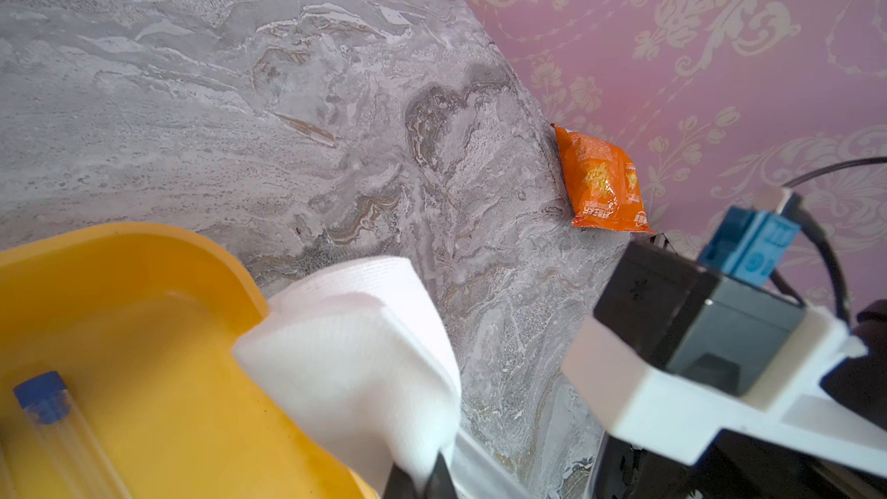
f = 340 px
### need to line the fingers up with the yellow tray at (125,307), which way, left or right?
left

### How much more forward travel do the fingers need to be level with the yellow tray at (125,307)?
about 9.9 cm

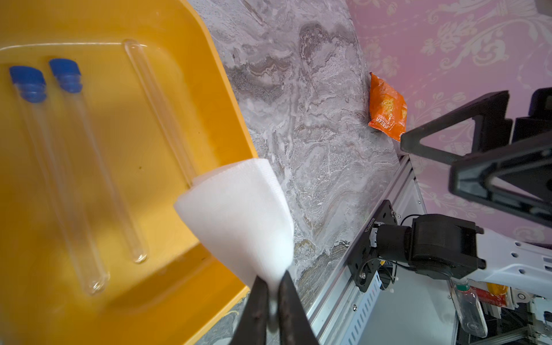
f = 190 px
### need to line the fingers up with the glossy yellow plastic tray at (164,298), which way, left or right?
left

### How much more forward travel do the fingers need to be level with the test tube at (66,71)?
about 10.2 cm

